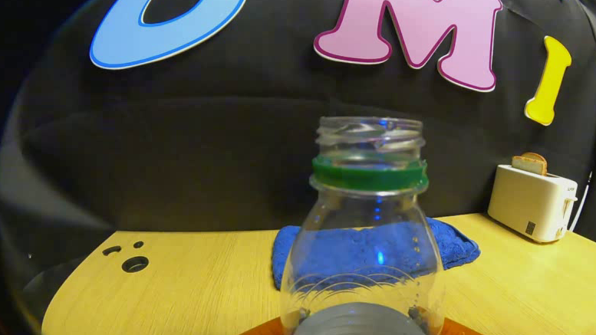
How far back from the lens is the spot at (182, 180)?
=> 404 mm.
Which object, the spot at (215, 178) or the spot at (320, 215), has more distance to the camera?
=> The spot at (215, 178).
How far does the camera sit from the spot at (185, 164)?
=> 392 mm.
